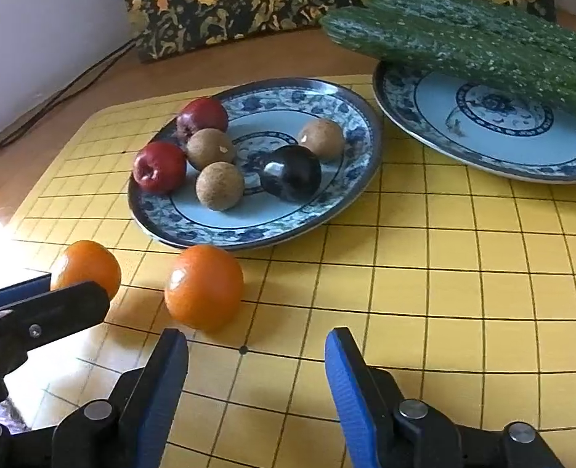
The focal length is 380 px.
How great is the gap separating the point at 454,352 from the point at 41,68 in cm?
57.5

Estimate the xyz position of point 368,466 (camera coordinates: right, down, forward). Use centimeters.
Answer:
(1.8, 4.8, 6.7)

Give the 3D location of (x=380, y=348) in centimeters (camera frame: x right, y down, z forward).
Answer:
(3.6, 4.3, 13.7)

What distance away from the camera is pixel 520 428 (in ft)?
0.217

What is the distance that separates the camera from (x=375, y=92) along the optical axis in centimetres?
21.0

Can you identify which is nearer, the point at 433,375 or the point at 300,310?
the point at 433,375

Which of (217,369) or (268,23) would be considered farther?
(268,23)

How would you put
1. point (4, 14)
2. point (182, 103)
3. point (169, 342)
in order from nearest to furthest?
point (169, 342) < point (182, 103) < point (4, 14)

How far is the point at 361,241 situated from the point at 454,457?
0.117 meters

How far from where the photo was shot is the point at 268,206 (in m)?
0.190

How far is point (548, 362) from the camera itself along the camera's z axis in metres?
0.115

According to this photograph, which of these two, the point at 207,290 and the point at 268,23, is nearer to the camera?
the point at 207,290

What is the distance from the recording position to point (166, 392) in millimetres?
90

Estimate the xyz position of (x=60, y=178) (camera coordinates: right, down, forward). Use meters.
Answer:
(-0.188, -0.047, 0.272)

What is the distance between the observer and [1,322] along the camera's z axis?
0.311 ft

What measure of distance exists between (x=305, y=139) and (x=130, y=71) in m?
0.324

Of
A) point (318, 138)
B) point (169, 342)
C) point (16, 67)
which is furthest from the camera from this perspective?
point (16, 67)

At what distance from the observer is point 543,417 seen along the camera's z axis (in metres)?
0.102

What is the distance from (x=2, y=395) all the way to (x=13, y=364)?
0.018m

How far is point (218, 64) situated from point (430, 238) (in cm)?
28.1

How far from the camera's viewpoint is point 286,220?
0.179 meters

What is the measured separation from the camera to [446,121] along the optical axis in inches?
8.01
